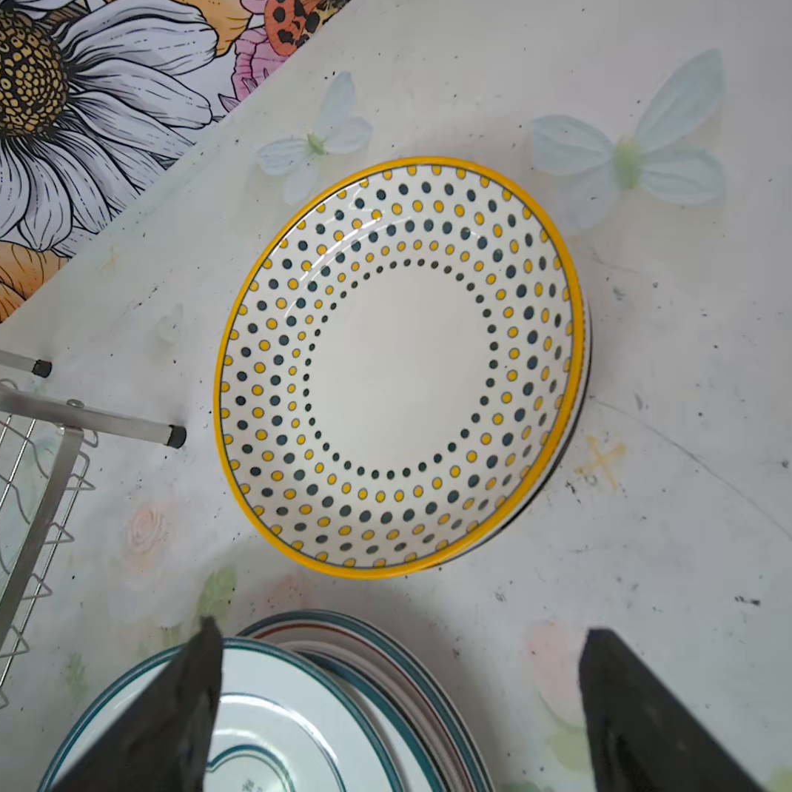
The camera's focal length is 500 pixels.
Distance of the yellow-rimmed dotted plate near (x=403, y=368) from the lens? around 28.8 centimeters
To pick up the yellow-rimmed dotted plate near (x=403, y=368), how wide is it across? around 20.5 centimeters
